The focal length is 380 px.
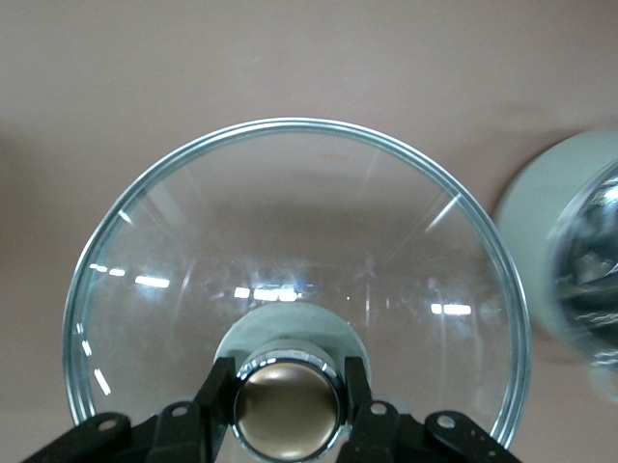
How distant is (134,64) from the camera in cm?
42.8

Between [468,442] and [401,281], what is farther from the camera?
[401,281]

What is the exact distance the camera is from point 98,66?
0.430 metres

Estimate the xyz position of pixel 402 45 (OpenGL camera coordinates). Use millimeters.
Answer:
(102, 214, -419)

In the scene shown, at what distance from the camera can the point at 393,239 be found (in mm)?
431

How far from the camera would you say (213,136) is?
0.645ft

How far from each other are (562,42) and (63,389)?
0.780 meters

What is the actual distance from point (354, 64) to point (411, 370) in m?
0.352

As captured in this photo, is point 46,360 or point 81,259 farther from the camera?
point 46,360

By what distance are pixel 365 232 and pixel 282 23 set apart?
9.98 inches

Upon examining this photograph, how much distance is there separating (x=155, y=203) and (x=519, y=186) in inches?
14.78

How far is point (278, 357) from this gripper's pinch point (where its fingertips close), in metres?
0.033

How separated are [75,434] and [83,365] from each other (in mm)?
119

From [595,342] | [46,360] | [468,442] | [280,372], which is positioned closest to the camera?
[468,442]

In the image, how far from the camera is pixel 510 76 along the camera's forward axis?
42.4 centimetres

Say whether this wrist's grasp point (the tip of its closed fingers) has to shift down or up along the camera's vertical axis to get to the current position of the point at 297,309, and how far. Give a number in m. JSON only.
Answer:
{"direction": "up", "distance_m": 0.030}

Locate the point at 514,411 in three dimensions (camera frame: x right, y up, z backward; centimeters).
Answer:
(11.2, -9.7, -20.5)

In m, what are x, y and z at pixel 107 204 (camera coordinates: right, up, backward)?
(-0.257, 0.040, -0.467)

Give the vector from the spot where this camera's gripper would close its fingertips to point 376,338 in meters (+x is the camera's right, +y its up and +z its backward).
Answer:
(0.084, -0.055, -0.264)

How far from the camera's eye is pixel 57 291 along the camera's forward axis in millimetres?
496

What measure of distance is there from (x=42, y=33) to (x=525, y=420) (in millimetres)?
792

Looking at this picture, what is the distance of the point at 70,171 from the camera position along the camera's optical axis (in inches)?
18.03

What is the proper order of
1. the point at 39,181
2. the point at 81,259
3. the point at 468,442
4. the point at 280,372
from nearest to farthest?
the point at 468,442 < the point at 280,372 < the point at 81,259 < the point at 39,181

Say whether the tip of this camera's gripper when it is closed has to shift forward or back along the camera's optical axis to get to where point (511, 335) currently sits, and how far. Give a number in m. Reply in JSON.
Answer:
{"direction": "forward", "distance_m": 0.039}

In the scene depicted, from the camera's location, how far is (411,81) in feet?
1.402

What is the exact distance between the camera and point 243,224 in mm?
406

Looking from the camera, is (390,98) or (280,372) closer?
(280,372)
